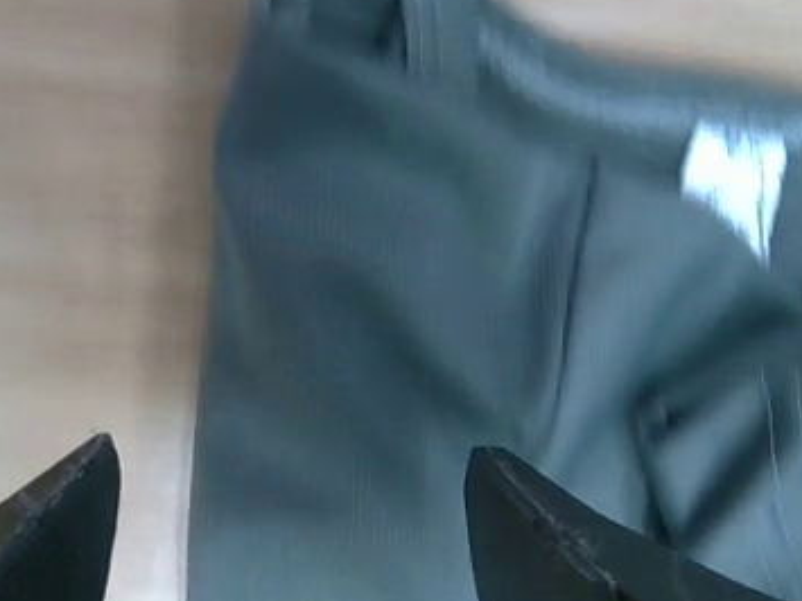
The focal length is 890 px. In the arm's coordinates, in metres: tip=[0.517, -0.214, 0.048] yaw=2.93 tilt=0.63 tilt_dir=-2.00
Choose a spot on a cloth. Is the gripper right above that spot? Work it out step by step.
Cloth: pixel (468, 256)
Spot straight below the gripper: (280, 410)
Offset right in the image ≈ 0.035 m
Offset up in the image ≈ 0.030 m
Image right, in the arm's axes = (cos(yaw), sin(yaw)) = (cos(2.93), sin(2.93)) = (-0.978, 0.210)
Image up, in the arm's axes = (-sin(yaw), cos(yaw)) = (-0.210, -0.978)
Move = offset right * image right + offset up * image up = 0.035 * (-0.978, 0.210) + 0.030 * (-0.210, -0.978) = (-0.041, -0.022) m
New position = tip + move = (0.517, -0.214) + (-0.041, -0.022) = (0.476, -0.236) m
Distance to move = sqrt((-0.041)^2 + (-0.022)^2) = 0.047 m
Lined up (within 0.02 m)? 0.047 >= 0.02, so no
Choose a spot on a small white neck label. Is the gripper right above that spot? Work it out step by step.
Small white neck label: pixel (730, 166)
Spot straight below the gripper: (280, 410)
Offset right in the image ≈ 0.087 m
Offset up in the image ≈ 0.046 m
Image right, in the arm's axes = (cos(yaw), sin(yaw)) = (cos(2.93), sin(2.93)) = (-0.978, 0.210)
Image up, in the arm's axes = (-sin(yaw), cos(yaw)) = (-0.210, -0.978)
Move = offset right * image right + offset up * image up = 0.087 * (-0.978, 0.210) + 0.046 * (-0.210, -0.978) = (-0.095, -0.027) m
New position = tip + move = (0.517, -0.214) + (-0.095, -0.027) = (0.422, -0.241) m
Distance to move = sqrt((-0.095)^2 + (-0.027)^2) = 0.099 m
Lined up (within 0.02 m)? 0.099 >= 0.02, so no
